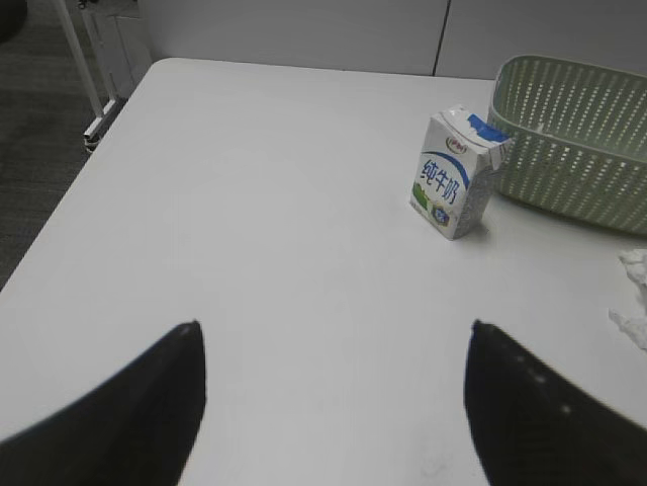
Prompt: the camera and point (24, 117) more than 100 cm apart? (yes/no)
Response: Yes

Prompt: From where this photo was taken, how far away is point (32, 160)?
Response: 155.8 cm

Prompt: Between point (620, 218) and point (150, 470), which is nearer the lens?
Response: Point (150, 470)

Prompt: distance camera point (517, 29)
Response: 66.6 cm

Prompt: Estimate depth: point (629, 204).
Response: 45.7 cm

Prompt: Q: distance between point (24, 117) and point (150, 470)?
Response: 196.0 cm

